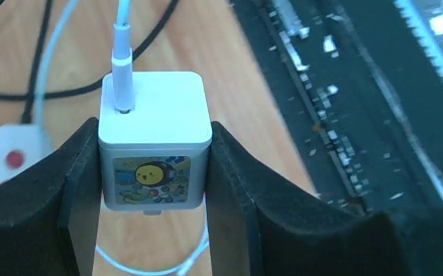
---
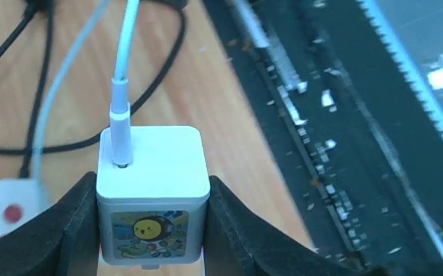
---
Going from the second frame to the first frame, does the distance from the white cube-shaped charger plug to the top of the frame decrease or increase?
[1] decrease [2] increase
[1] decrease
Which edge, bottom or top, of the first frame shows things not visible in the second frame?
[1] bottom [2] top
[1] bottom
